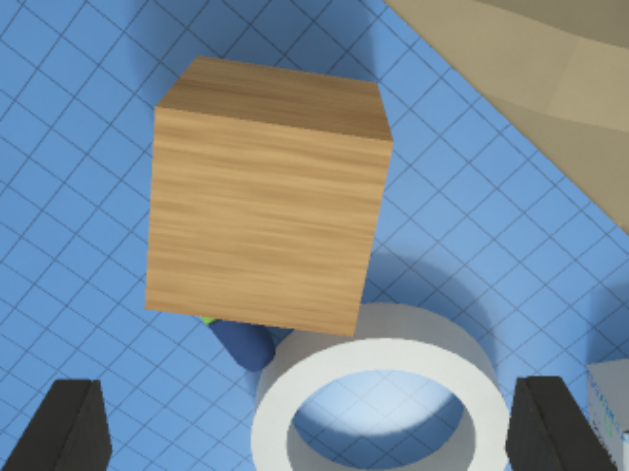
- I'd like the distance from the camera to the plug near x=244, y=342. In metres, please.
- About 0.258 metres from the camera.
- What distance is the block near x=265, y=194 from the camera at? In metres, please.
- It's about 0.180 metres away.
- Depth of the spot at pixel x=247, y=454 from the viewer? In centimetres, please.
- It's 30.7 centimetres away.
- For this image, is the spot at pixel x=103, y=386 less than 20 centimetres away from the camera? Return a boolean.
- false
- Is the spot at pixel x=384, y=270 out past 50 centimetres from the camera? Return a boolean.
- false
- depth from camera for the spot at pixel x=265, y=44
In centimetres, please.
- 22.3 centimetres.
